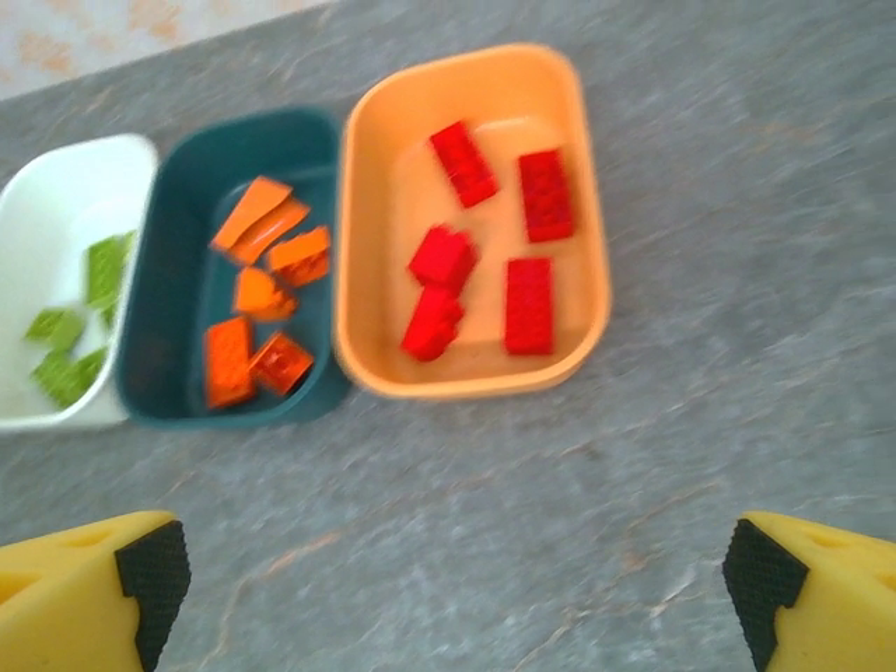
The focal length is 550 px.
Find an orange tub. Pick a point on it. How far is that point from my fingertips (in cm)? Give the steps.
Where the fingertips would meet: pixel (455, 537), depth ≈ 9.3 cm
Orange tub: pixel (514, 91), depth ≈ 40.4 cm
Ahead = object depth - fingertip depth = 40.4 - 9.3 = 31.1 cm
Right of the fingertips ≈ 4.5 cm
Down from the fingertips ≈ -21.3 cm
Straight-line distance = sqrt(ahead^2 + right^2 + down^2) = sqrt(31.1^2 + 4.5^2 + (-21.3)^2) = 38.0 cm
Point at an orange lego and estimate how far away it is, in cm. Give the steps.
Position in the image: (282, 363)
Edges: (264, 383), (297, 344)
Size in the image = sqrt((297 - 264)^2 + (383 - 344)^2) = 51 px
Actual size ≈ 3.6 cm
Depth = focal length * actual size / size in the image = 550 * 3.6 / 51 = 38.8 cm
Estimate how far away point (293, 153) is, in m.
0.451
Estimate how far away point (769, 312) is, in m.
0.338
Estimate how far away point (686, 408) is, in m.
0.332
